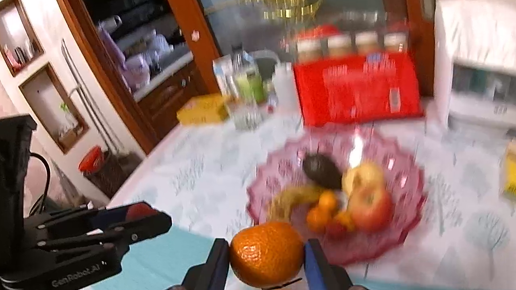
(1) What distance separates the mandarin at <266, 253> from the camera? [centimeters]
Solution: Around 10.9 cm.
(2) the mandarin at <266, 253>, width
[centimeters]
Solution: Around 3.6 cm.
